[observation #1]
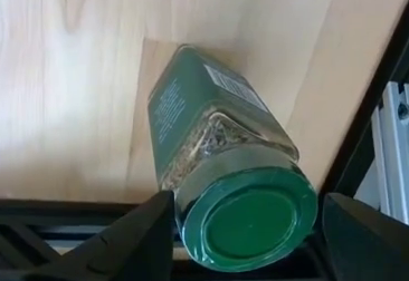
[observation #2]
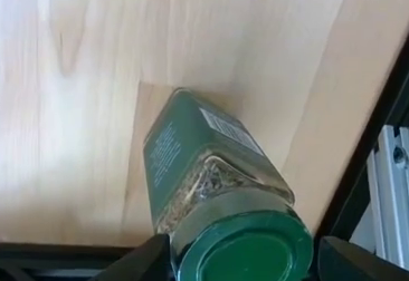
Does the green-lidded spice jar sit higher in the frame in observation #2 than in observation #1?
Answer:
no
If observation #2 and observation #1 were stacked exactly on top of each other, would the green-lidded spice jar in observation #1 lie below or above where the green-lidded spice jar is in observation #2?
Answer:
above
